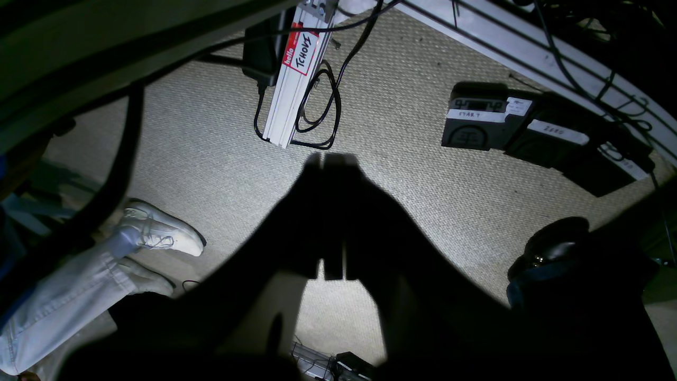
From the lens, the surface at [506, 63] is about 47.8 centimeters away.
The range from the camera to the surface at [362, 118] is 66.7 centimeters.
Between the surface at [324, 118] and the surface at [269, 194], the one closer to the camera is the surface at [324, 118].
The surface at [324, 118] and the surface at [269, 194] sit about 35.1 centimeters from each other.
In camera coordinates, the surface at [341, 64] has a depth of 60.5 centimeters.
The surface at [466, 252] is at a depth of 83.0 centimeters.
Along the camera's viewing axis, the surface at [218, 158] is 89.4 centimeters out.
